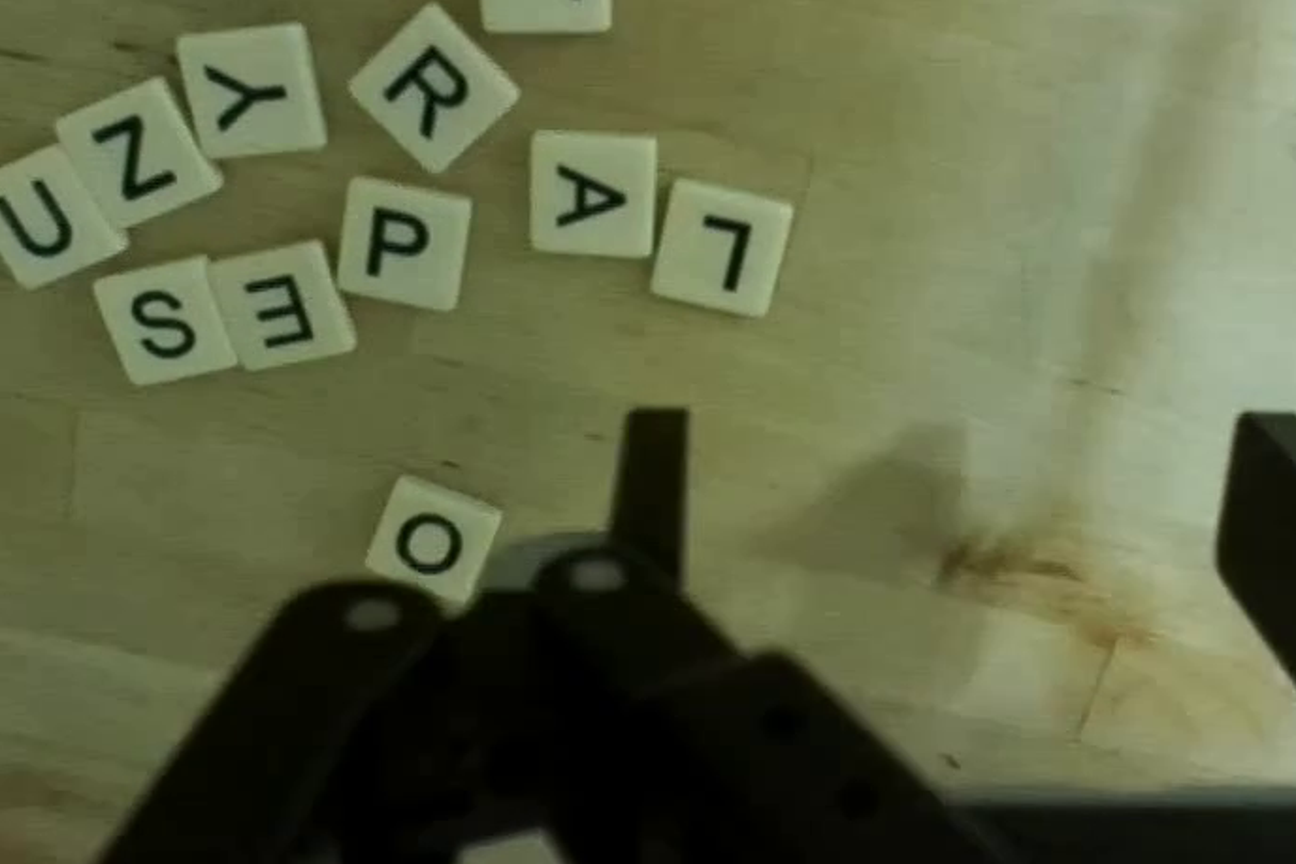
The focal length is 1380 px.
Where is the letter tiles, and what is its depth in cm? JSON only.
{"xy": [405, 243], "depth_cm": 21.4}
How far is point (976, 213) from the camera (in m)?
0.214
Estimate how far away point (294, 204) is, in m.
0.215
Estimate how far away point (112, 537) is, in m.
0.239
